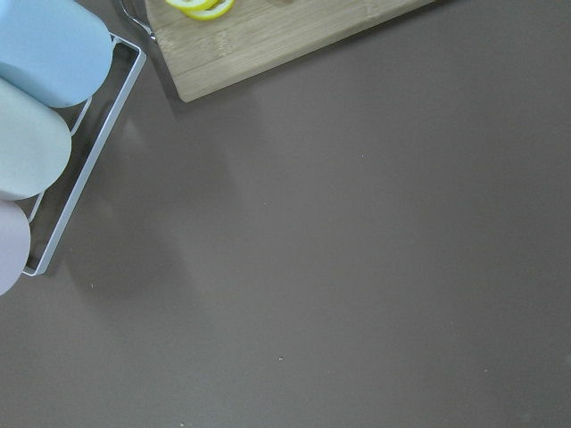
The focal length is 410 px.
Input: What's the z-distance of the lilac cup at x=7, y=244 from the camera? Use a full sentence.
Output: The lilac cup at x=7, y=244 lies at roughly 280 millimeters from the camera.
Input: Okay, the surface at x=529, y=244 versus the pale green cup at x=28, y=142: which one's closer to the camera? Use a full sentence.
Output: Comparing the surface at x=529, y=244 and the pale green cup at x=28, y=142, the smaller distance from the camera belongs to the pale green cup at x=28, y=142.
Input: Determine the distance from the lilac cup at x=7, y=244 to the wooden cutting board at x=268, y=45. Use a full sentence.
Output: The lilac cup at x=7, y=244 and the wooden cutting board at x=268, y=45 are 259 millimeters apart.
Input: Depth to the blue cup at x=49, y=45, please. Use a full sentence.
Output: The blue cup at x=49, y=45 is at a depth of 257 millimeters.
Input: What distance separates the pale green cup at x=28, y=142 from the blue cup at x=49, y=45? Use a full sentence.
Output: A string stretched from the pale green cup at x=28, y=142 to the blue cup at x=49, y=45 would measure 64 millimeters.
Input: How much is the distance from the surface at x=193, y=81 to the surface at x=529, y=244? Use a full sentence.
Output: The surface at x=193, y=81 and the surface at x=529, y=244 sit about 340 millimeters from each other.
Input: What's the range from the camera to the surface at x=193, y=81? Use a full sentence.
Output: The surface at x=193, y=81 lies at roughly 369 millimeters from the camera.
